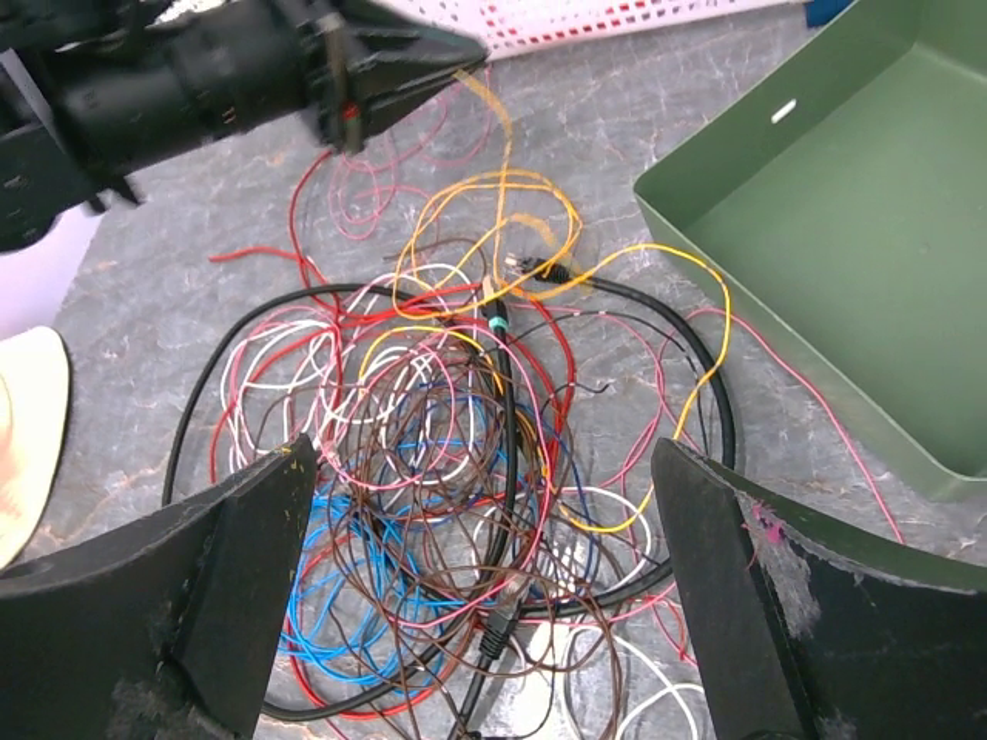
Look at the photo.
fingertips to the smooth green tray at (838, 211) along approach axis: 19.1 centimeters
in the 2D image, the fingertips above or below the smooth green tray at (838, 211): below
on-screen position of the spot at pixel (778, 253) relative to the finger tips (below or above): above
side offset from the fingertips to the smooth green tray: 19.0 centimeters to the right
